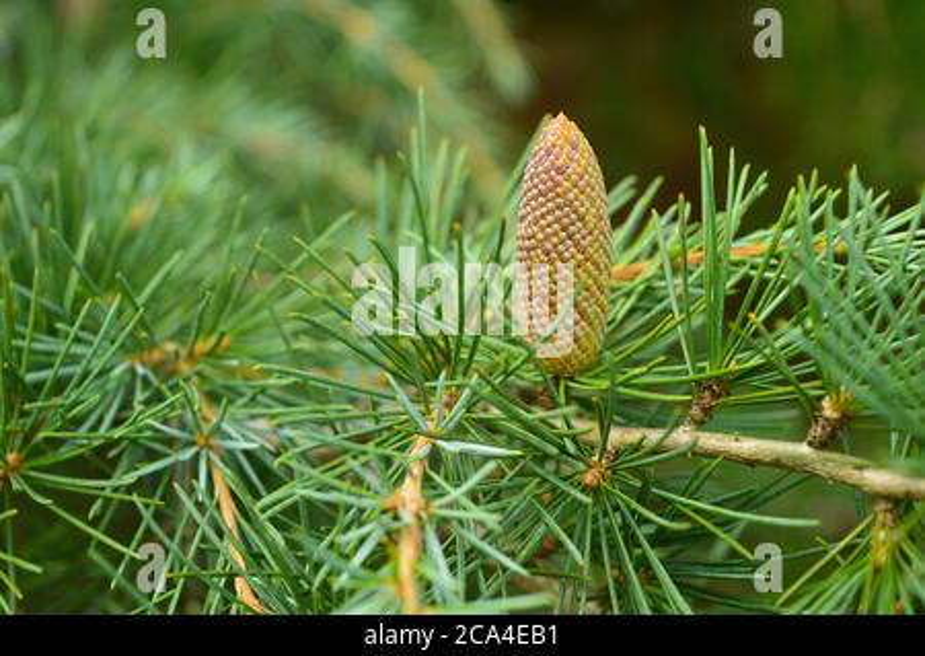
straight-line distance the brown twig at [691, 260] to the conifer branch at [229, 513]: 0.090 m
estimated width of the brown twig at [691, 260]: 0.002 m
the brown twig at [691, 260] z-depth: 0.296 m
